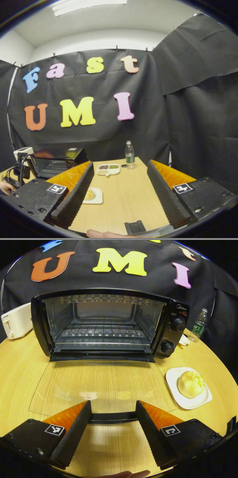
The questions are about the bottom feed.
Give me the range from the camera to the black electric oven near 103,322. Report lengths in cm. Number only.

35.8

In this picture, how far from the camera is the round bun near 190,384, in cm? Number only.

18.3

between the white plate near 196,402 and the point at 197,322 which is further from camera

point at 197,322

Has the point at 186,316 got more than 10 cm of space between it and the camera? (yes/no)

Yes

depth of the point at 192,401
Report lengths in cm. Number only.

17.8

